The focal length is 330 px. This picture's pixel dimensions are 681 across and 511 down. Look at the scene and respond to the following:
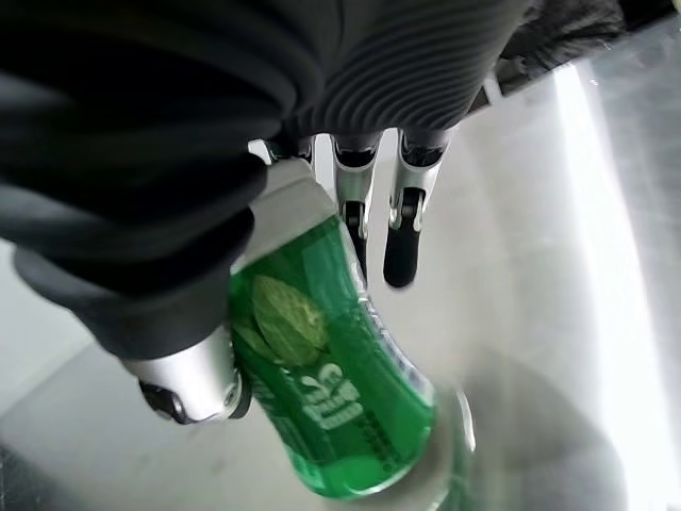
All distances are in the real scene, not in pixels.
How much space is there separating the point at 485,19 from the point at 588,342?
4.77 inches

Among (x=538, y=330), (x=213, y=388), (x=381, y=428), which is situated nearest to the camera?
(x=213, y=388)

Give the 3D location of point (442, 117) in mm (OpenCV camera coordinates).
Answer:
(29, -37, 81)

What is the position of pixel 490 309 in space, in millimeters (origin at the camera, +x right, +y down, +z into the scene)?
(81, 19, 163)

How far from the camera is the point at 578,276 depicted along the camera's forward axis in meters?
0.149

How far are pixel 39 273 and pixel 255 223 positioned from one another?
0.045 m

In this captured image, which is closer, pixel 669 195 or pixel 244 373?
pixel 244 373

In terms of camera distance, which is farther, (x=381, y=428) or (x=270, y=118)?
(x=381, y=428)

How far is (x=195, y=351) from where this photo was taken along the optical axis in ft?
0.258

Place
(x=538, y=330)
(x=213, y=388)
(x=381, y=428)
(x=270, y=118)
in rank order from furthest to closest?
(x=538, y=330) > (x=381, y=428) > (x=213, y=388) > (x=270, y=118)

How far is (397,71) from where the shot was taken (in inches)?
2.66

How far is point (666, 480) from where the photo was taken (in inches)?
3.41

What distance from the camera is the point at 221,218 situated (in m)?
0.067

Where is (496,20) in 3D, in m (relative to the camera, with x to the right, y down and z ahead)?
(0.030, -0.043, 0.058)

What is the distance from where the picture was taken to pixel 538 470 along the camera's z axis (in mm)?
105

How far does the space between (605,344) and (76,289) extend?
16.0cm

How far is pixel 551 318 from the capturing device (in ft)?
0.463

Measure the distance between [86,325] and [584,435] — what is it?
0.463 feet

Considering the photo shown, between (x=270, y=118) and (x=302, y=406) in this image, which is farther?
(x=302, y=406)

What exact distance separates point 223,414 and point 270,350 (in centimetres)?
2.1

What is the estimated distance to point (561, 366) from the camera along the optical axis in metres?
0.125

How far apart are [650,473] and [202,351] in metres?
0.124

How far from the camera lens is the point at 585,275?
0.148 meters
